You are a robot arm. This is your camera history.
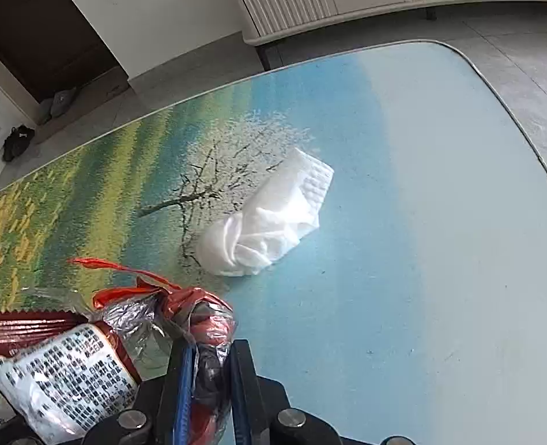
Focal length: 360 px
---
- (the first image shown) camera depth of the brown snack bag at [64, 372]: 9 centimeters
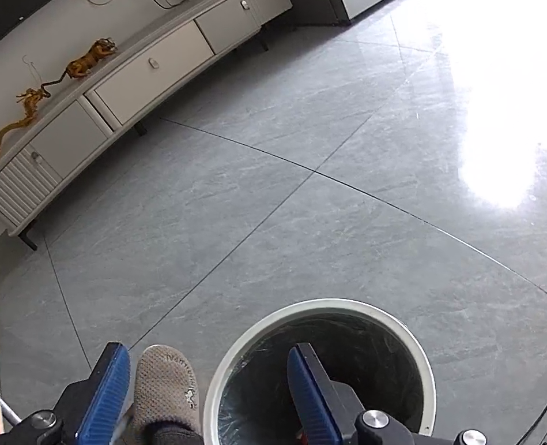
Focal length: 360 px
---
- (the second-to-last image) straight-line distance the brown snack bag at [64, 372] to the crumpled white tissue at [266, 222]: 10 centimeters
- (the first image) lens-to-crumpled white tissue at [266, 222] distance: 15 centimeters
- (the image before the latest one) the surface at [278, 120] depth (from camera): 24 centimeters
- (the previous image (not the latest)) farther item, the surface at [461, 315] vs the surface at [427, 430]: the surface at [461, 315]
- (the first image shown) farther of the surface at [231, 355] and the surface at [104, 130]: the surface at [104, 130]
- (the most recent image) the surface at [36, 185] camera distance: 123 centimeters
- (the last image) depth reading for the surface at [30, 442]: 5 centimeters
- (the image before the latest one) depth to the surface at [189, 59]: 143 centimeters
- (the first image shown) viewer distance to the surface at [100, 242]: 23 centimeters
